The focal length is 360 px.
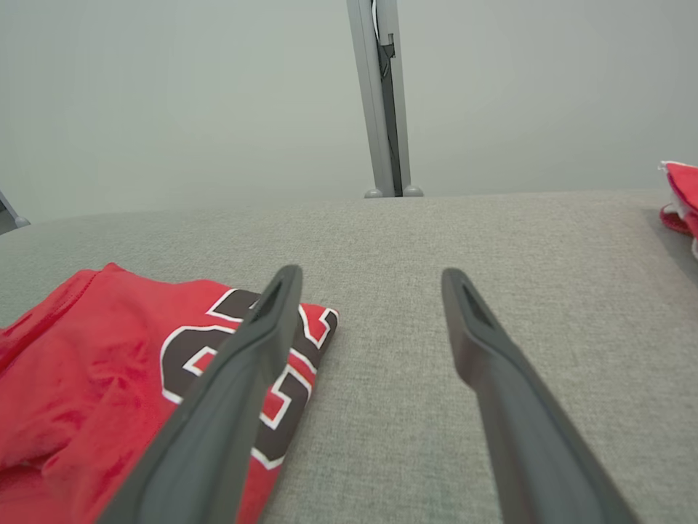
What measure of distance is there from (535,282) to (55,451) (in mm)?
268

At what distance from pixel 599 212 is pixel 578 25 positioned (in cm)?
36.6

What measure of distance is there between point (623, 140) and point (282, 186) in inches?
24.44

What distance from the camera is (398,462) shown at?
152 millimetres

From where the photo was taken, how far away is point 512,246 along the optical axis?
264 millimetres

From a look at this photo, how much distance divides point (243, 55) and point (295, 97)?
10.6cm

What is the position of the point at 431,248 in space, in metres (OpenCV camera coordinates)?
(0.067, -0.011, 0.281)

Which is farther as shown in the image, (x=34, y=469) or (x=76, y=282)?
(x=76, y=282)

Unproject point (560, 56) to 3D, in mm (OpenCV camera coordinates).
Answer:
(317, -310, 500)

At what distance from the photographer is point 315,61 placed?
592 mm

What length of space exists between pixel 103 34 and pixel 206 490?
2.776ft

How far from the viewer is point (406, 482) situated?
0.145 metres

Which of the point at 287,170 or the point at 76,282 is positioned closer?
the point at 76,282

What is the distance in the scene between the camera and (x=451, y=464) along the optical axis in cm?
14.7

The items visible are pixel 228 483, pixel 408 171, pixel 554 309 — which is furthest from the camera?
pixel 408 171

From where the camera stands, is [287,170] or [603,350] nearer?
[603,350]

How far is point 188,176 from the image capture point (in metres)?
0.777

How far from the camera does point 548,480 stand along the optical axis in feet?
0.177

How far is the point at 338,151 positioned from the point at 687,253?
55.4 cm

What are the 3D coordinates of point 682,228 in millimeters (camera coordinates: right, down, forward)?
(250, -25, 242)

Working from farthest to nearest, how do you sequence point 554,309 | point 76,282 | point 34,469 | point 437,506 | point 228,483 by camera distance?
point 76,282 > point 554,309 > point 34,469 > point 437,506 > point 228,483

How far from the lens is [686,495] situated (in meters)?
0.119

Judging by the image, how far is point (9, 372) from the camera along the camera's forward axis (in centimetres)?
19.8
